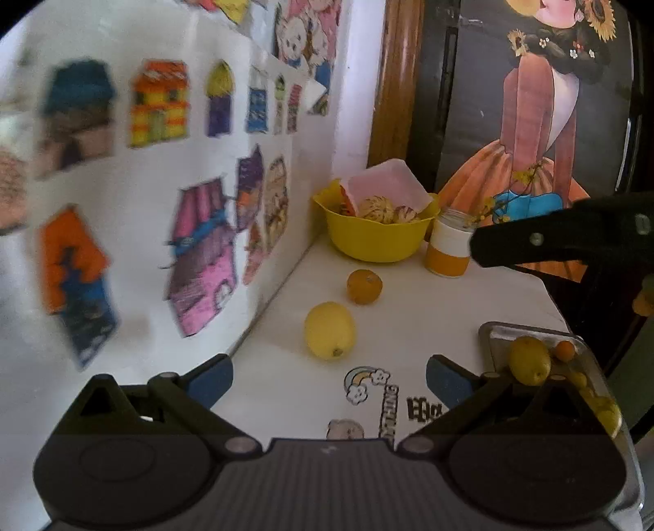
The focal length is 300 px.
nearer to lens (the lemon located at x=330, y=331 / the small orange fruit located at x=364, y=284): lemon
the lemon located at x=330, y=331 width estimate (mm): 51
the small orange fruit located at x=364, y=284 width across (mm): 48
sensor-to-yellow bowl distance (mm): 451
